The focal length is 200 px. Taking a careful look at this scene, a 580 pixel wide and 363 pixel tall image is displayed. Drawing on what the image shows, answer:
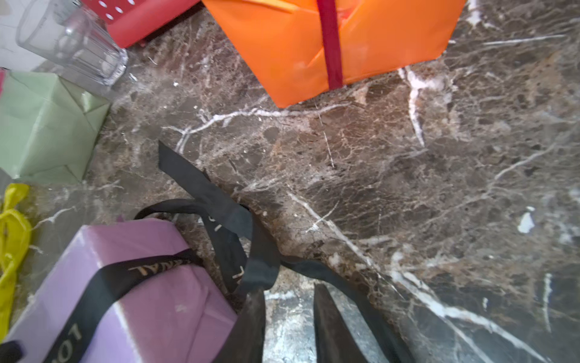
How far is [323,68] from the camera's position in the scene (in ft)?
0.472

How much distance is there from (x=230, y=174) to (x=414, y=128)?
0.163 m

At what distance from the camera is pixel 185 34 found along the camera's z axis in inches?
11.14

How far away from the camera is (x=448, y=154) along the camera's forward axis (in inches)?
5.45

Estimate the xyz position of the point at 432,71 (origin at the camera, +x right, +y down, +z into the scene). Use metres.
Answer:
(0.109, -0.077, 0.153)

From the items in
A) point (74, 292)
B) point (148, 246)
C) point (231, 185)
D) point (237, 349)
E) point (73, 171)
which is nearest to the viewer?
point (237, 349)

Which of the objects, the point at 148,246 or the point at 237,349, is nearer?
the point at 237,349

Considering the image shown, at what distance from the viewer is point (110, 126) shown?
306 mm

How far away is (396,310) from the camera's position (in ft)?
0.431

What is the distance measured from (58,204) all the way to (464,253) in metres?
0.501

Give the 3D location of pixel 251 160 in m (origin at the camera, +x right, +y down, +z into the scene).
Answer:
(-0.036, -0.017, 0.197)

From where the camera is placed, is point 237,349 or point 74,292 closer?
point 237,349

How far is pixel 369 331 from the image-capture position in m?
0.134

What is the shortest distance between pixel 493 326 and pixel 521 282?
28 millimetres

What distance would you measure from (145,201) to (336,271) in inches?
9.02

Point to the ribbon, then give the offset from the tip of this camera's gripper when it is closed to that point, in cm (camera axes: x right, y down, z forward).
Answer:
(251, 251), offset (-2.5, -0.6, 4.1)

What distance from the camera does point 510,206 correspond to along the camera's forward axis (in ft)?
0.398

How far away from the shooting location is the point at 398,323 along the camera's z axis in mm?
129
